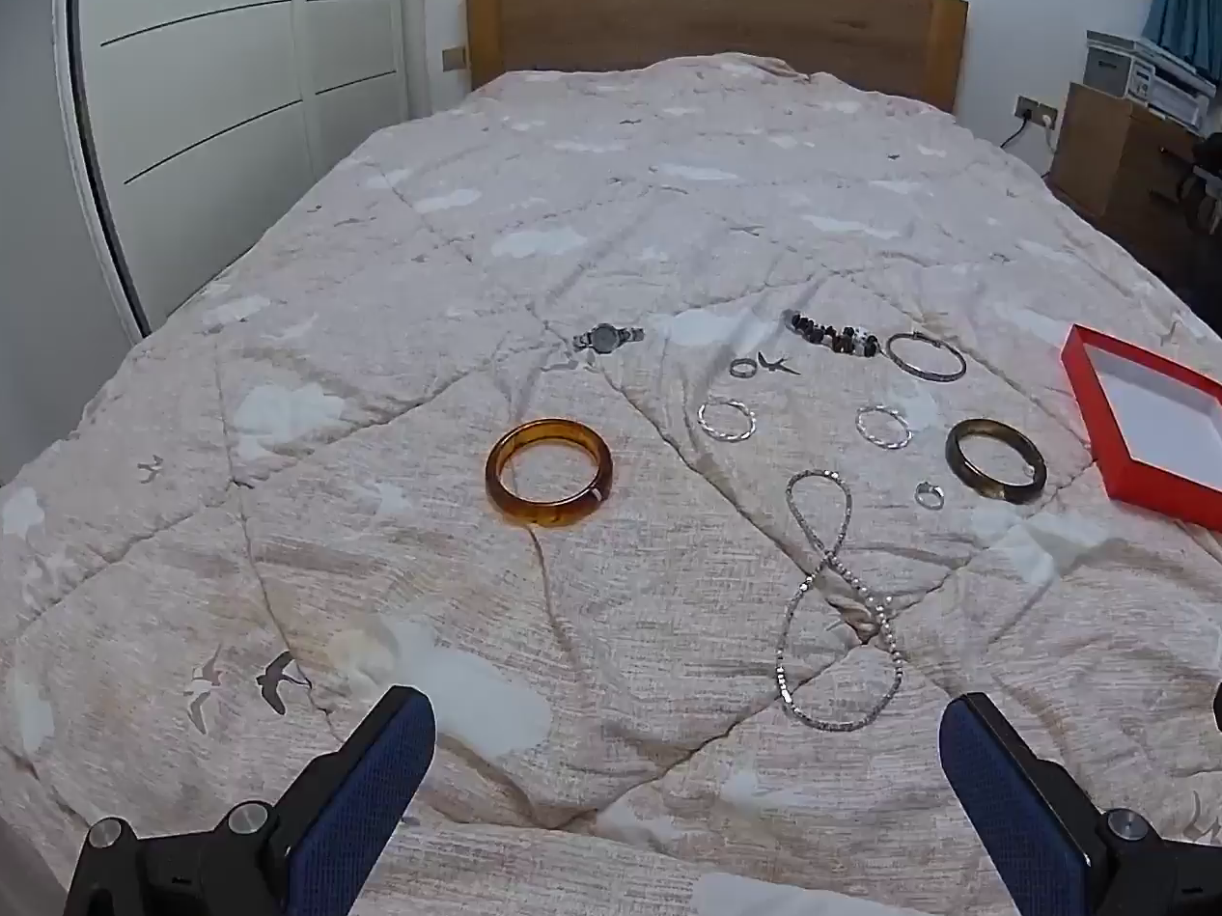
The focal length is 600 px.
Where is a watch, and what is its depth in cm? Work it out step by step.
Pixel: (606, 336)
Edges: (573, 338), (642, 338)
Span in pixels = 642 − 573 = 69 px
Actual span ≈ 5.4 cm
Distance = focal length × actual span ÷ span in pixels = 600 × 5.4 ÷ 69 = 47.0 cm
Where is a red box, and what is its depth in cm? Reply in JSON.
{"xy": [1175, 450], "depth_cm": 40.5}
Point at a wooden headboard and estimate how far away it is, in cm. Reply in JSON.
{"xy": [612, 13], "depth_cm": 132.1}
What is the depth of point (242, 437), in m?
0.361
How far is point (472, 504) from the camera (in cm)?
33.4
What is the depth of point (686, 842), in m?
0.225
